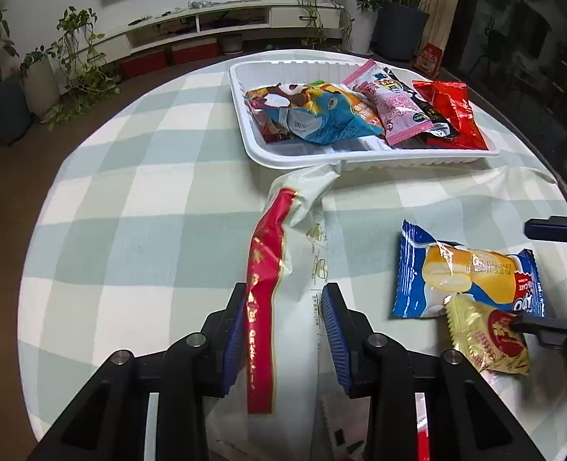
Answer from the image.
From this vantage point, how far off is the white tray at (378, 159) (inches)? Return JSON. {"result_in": 6.8}
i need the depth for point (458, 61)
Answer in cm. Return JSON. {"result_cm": 175.4}
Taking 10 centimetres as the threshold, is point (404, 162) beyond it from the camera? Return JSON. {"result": true}
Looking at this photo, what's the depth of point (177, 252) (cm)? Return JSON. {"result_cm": 15.6}
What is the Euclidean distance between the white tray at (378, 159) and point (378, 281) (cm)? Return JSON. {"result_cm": 8.6}
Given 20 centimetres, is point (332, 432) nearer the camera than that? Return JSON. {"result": true}
